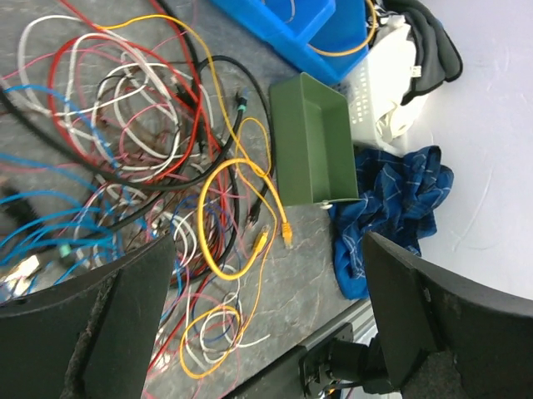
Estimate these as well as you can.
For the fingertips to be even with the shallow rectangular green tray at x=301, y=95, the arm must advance 0.338 meters.
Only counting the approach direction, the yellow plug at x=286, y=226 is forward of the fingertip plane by 0.203 meters.
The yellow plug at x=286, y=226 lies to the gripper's right.
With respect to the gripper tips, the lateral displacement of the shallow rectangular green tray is 0.046 meters right.
